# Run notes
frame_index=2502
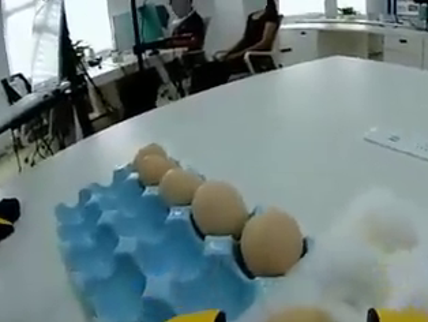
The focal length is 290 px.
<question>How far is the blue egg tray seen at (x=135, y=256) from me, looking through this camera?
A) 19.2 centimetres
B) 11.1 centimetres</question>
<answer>A)</answer>
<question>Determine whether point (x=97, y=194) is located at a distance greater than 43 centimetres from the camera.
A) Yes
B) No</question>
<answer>B)</answer>
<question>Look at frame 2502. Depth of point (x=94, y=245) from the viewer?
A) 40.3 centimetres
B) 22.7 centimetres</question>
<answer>B)</answer>
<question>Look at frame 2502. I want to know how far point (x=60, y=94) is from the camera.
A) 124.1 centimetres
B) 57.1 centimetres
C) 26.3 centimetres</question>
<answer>B)</answer>
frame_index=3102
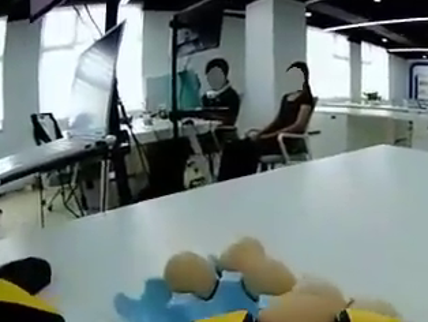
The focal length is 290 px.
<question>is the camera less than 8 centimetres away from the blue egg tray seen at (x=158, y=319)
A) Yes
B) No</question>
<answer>B)</answer>
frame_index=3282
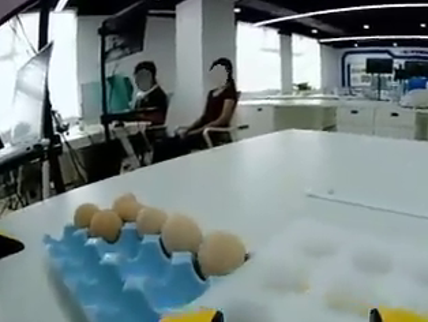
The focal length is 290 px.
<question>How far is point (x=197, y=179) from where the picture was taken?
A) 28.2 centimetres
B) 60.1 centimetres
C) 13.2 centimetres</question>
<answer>B)</answer>
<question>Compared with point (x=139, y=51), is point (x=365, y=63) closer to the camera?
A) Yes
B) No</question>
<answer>B)</answer>
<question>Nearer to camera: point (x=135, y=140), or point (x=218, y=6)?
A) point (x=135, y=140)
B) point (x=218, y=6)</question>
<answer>A)</answer>
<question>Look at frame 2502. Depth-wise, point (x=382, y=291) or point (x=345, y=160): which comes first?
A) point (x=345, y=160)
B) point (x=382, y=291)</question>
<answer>B)</answer>
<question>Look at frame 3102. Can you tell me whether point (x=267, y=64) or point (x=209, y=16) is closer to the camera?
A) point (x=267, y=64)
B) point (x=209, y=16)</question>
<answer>B)</answer>
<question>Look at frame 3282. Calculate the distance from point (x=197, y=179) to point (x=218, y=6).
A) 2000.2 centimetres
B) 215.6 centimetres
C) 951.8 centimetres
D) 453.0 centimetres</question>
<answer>D)</answer>
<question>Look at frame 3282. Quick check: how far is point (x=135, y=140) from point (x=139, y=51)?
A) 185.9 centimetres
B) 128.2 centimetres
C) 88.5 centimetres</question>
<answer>C)</answer>
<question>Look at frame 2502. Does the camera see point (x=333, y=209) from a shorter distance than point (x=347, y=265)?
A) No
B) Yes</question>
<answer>A)</answer>
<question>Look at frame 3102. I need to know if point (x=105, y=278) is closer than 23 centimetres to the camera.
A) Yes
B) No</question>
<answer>B)</answer>
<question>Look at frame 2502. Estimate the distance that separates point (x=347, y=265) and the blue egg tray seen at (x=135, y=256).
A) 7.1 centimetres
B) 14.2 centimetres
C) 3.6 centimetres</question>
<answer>B)</answer>
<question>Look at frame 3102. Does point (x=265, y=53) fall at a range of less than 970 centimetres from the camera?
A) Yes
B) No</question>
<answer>A)</answer>
